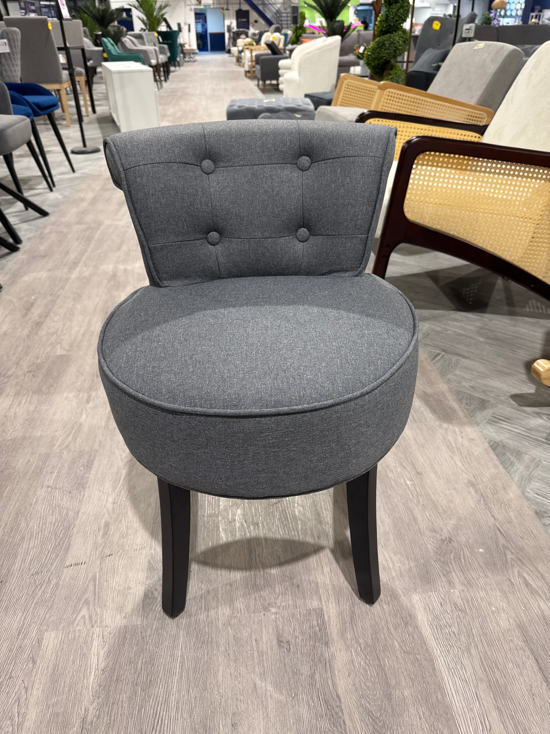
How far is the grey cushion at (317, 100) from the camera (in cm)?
467.6
